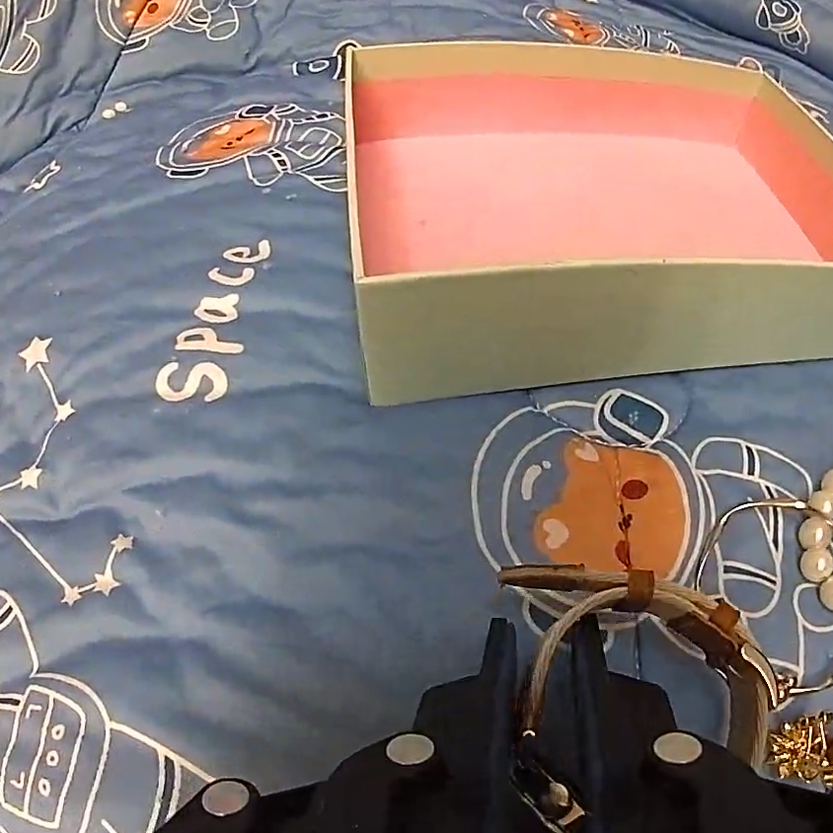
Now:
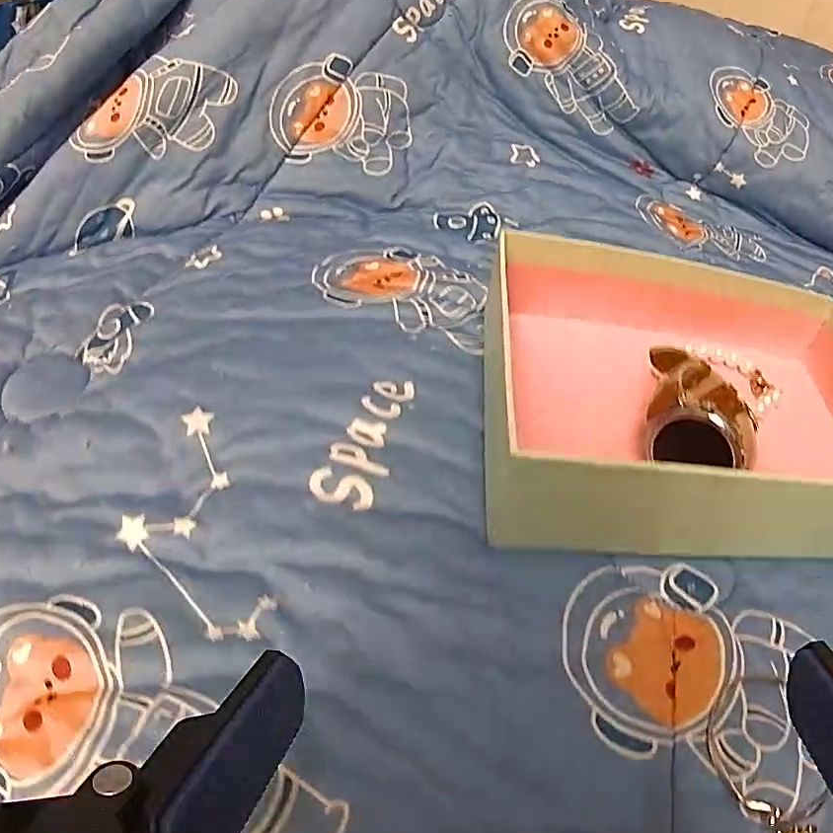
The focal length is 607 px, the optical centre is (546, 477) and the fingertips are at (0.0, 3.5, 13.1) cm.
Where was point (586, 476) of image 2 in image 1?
[471, 292]
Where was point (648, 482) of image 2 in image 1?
[554, 287]
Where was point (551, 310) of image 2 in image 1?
[425, 127]
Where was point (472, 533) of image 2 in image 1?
[348, 396]
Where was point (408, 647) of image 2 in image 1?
[279, 560]
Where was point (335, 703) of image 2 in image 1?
[205, 650]
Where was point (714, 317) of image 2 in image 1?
[624, 109]
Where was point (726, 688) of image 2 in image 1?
[694, 541]
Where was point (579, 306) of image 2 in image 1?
[457, 116]
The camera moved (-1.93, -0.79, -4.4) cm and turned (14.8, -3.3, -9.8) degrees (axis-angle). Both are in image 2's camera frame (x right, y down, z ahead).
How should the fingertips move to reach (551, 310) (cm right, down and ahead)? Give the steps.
In image 1: (425, 127)
Lens distortion: too large to triangulate
Depth by eye ~ 31.1 cm
Right of the camera ~ 0.2 cm
Down from the camera ~ -8.8 cm
Offset = (right, down, depth) - fingertips = (0.2, -8.8, 31.1) - (0.0, 3.5, 13.1) = (0.2, -12.3, 18.0) cm
Would the fingertips close on that exact spot? no
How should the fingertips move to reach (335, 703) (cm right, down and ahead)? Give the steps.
In image 1: (205, 650)
Lens distortion: too large to triangulate
Depth by eye ~ 15.2 cm
Right of the camera ~ -5.8 cm
Down from the camera ~ 6.2 cm
Offset = (right, down, depth) - fingertips = (-5.8, 6.2, 15.2) - (0.0, 3.5, 13.1) = (-5.8, 2.7, 2.1) cm
Would the fingertips close on that exact spot? no
